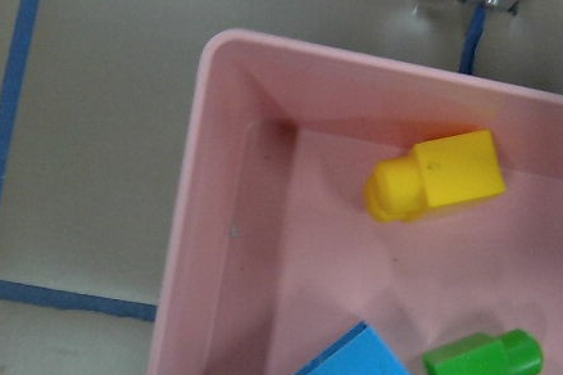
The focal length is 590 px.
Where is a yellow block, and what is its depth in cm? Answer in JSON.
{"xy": [455, 168], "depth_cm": 28.8}
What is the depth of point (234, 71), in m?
0.249
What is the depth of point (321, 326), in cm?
32.8
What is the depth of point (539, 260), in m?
0.342
